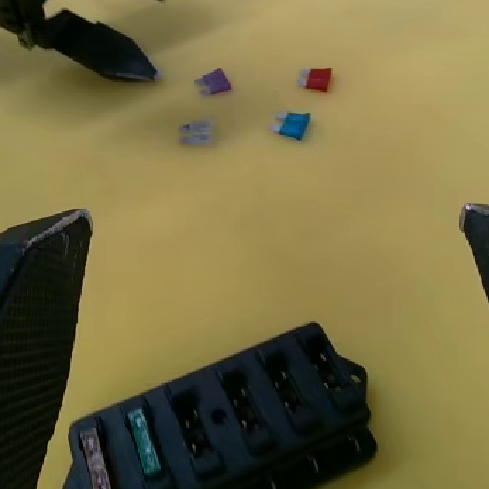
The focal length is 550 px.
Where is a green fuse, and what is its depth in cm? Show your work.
Location: (143, 440)
Opposite edges: (134, 408), (154, 476)
Size in pixels = √((154 - 134)² + (476 - 408)²) = 71 px
True size ≈ 2.0 cm
Distance = focal length · true size / size in pixels = 550 · 2.0 / 71 = 15.5 cm
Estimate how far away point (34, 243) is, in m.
0.078
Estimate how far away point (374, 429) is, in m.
0.177
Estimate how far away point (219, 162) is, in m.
0.266
